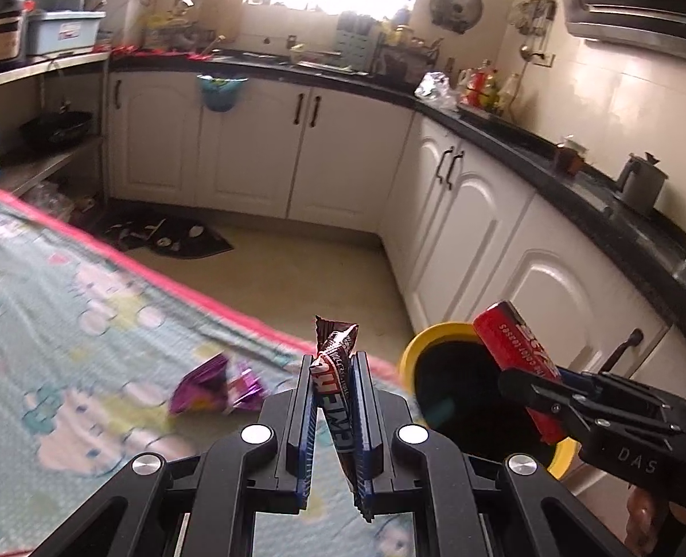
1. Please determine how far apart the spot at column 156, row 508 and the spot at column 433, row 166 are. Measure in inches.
46.2
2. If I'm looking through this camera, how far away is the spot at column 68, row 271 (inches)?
11.8
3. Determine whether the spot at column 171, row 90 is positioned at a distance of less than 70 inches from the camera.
Yes
